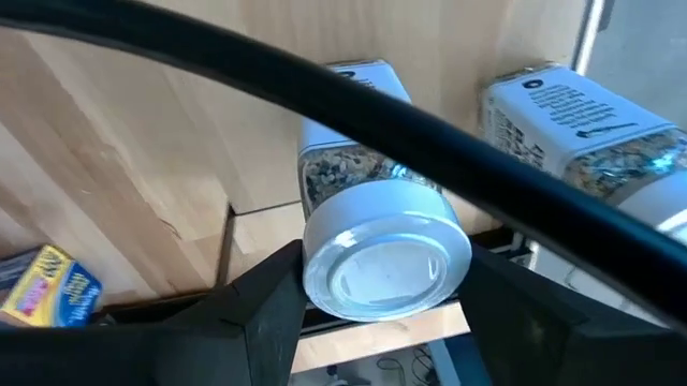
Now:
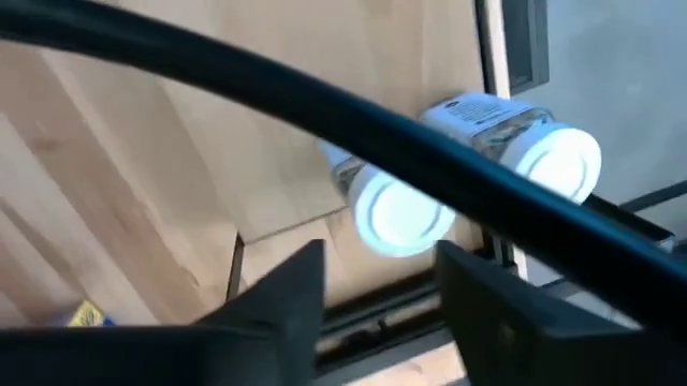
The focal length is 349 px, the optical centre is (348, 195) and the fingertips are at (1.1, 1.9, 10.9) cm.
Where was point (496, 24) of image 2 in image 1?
out of view
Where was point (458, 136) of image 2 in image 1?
[546, 150]
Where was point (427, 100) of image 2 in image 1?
[498, 68]
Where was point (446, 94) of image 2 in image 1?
[523, 63]
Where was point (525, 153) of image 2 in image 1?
[674, 214]
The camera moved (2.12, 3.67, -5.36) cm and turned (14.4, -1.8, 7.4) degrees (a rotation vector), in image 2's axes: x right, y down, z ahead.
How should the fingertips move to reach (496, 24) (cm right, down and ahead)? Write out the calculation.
Same point in image 1: out of view, so can't triangulate
Estimated depth ≈ 25.5 cm
Right of the camera = (x − centre x) × depth / focal length = (496 − 348) × 25.5 / 349 = 10.8 cm
Down from the camera = (y − centre y) × depth / focal length = (24 − 195) × 25.5 / 349 = -12.5 cm
From the fingertips = (right, down, depth) − fingertips = (10.8, -12.5, 25.5) − (1.1, 1.9, 10.9) = (9.7, -14.4, 14.6) cm
Between the fingers? no
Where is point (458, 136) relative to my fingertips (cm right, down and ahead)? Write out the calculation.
Same point in image 1: (546, 150)
Lens distortion: small
With the camera's turn undone = (546, 150) rotated by (-14.4, 1.8, -7.4) degrees = (557, 212)
Parallax in x = 557 − 458 = 99 px
Pixels from centre = 557 − 348 = 209 px
Depth = (focal length × move right − pixels from centre × move ahead) / parallax = (349 × 2.12 − 209 × (-5.36)) / 99 = (739.88 − (-1120.24)) / 99 = 1860.12 / 99 = 18.8 cm
Right of the camera = (x − centre x) × depth / focal length = (458 − 348) × 18.8 / 349 = 5.9 cm
Down from the camera = (y − centre y) × depth / focal length = (136 − 195) × 18.8 / 349 = -3.2 cm
From the fingertips = (right, down, depth) − fingertips = (5.9, -3.2, 18.8) − (1.1, 1.9, 10.9) = (4.8, -5.1, 7.9) cm
Between the fingers? no
